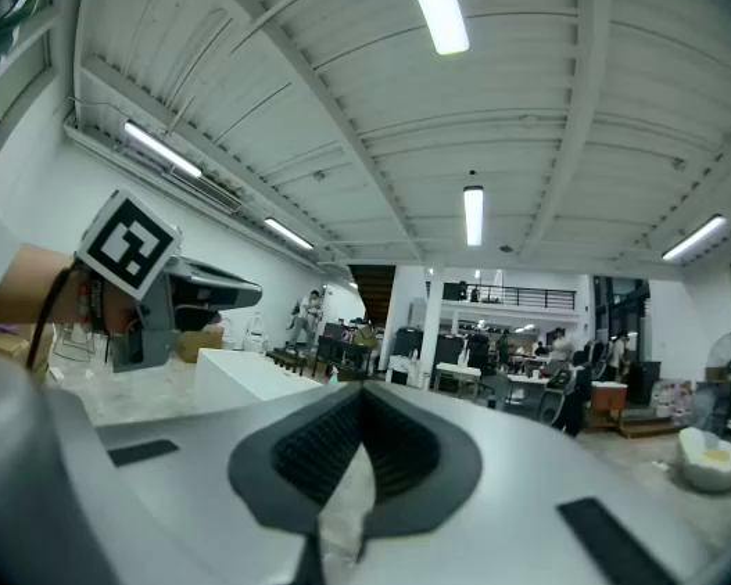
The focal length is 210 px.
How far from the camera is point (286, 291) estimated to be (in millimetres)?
5213

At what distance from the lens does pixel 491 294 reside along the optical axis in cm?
738.7

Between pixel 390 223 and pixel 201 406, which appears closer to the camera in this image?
pixel 201 406

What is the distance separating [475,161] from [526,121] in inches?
24.34

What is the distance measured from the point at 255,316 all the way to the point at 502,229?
501.5 cm

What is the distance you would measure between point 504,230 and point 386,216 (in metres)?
1.81

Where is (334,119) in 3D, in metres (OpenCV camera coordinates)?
(-0.251, -1.393, 1.365)

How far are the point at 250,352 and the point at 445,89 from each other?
322.8cm

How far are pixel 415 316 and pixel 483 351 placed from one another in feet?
6.10

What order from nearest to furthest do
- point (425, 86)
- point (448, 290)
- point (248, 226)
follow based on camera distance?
point (425, 86), point (248, 226), point (448, 290)

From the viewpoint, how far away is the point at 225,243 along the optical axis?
12.256 ft

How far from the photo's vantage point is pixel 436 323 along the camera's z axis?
144.60 inches

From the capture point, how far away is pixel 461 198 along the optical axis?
2.27m

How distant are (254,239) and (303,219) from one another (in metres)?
1.50

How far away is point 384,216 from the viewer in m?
3.07

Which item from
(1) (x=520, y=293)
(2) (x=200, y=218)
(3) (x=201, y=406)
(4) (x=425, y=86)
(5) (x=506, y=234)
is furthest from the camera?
(1) (x=520, y=293)

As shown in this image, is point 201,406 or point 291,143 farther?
point 291,143

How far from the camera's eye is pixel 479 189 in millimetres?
1647

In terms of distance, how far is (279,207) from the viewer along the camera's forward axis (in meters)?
2.92

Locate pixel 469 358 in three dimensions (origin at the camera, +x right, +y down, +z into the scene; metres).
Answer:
(2.167, 1.406, 4.066)

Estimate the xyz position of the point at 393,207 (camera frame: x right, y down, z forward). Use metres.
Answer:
(0.357, -1.089, 2.525)

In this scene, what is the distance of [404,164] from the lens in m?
1.93

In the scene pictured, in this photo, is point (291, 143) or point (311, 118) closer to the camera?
point (311, 118)
